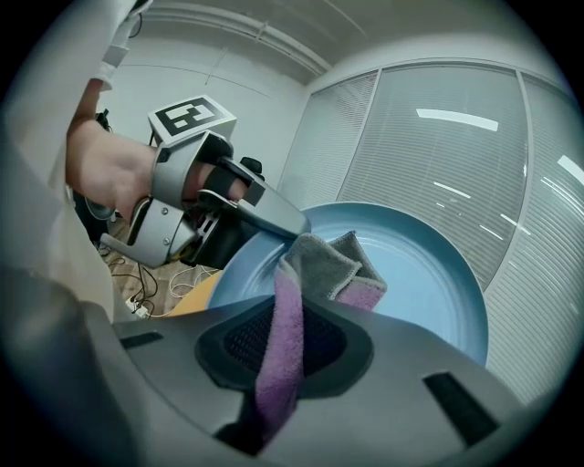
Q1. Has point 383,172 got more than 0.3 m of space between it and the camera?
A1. yes

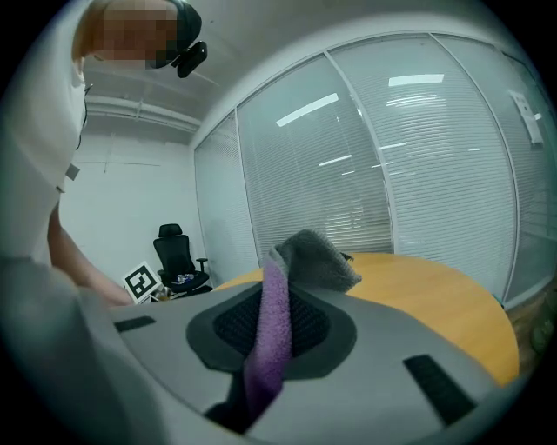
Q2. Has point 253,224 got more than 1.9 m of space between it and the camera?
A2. no

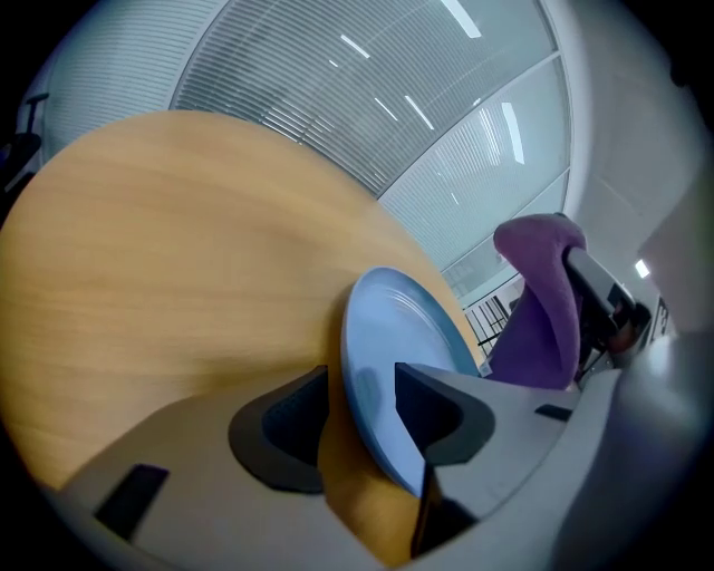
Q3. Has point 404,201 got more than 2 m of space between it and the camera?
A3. no

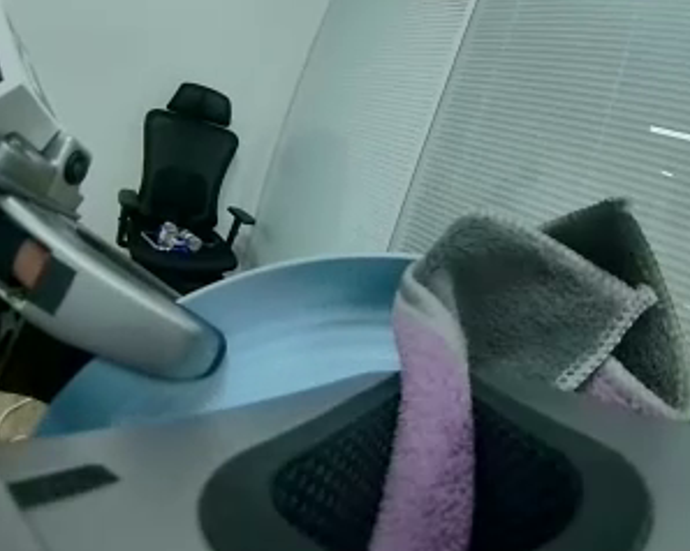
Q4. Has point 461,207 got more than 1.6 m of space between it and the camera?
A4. no

